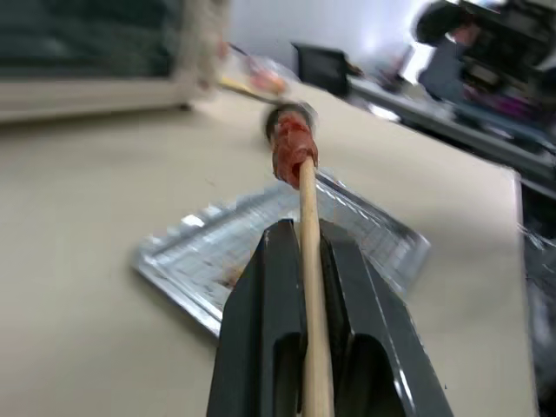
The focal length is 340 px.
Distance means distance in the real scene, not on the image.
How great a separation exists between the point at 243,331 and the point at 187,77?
15.70 inches

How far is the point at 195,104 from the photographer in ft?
1.62

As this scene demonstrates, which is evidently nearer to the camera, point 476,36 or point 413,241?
point 476,36

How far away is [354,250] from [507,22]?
27.1 centimetres

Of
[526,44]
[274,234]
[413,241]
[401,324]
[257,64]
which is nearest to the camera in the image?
[401,324]

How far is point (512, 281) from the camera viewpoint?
326 mm

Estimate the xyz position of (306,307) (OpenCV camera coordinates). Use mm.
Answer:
(5, 19, 67)

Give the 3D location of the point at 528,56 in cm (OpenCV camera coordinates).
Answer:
(18.5, -11.4, 25.1)

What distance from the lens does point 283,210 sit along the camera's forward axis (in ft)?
1.00

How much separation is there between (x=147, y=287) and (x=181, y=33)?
29.2 cm

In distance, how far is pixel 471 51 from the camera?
266 millimetres

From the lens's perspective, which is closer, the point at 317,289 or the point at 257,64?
the point at 317,289

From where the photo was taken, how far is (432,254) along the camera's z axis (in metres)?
0.32

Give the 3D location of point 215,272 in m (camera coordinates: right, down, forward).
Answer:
(-0.040, 0.040, 0.221)

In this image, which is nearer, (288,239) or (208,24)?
(288,239)

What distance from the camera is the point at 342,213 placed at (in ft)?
1.10

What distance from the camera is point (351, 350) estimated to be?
0.06 metres

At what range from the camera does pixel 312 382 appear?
58 mm

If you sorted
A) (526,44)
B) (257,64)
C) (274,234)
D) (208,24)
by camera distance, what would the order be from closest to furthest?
(274,234), (526,44), (208,24), (257,64)

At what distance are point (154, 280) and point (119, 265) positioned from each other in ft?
0.09

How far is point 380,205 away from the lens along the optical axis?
377 millimetres

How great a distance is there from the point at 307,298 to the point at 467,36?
284mm
